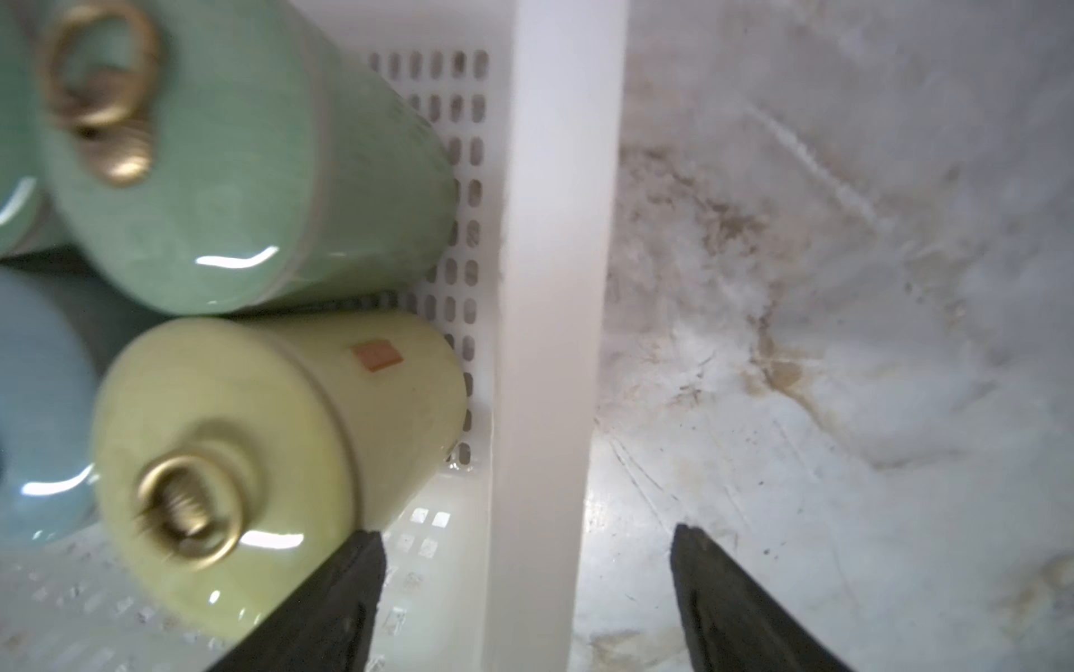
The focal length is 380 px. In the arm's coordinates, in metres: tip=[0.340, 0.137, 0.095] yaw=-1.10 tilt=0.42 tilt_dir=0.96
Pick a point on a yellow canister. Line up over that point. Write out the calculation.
Yellow canister: pixel (244, 465)
Where the gripper would land: (531, 549)
Offset right in the picture ≈ -0.058 m
Offset up in the picture ≈ 0.024 m
Picture right, in the arm's axes = (cos(yaw), sin(yaw)) = (cos(-1.10), sin(-1.10)) = (0.454, -0.891)
Picture up, in the arm's axes = (-sin(yaw), cos(yaw)) = (0.891, 0.454)
Move = offset right · picture right + offset up · picture up = -0.058 · (0.454, -0.891) + 0.024 · (0.891, 0.454) = (-0.005, 0.063) m
Target = tip + move = (0.340, 0.137) + (-0.005, 0.063) = (0.335, 0.200) m
Length of the move = √((-0.005)² + 0.063²) = 0.063 m
Already lined up (within 0.02 m)? 0.063 ≥ 0.02, so no
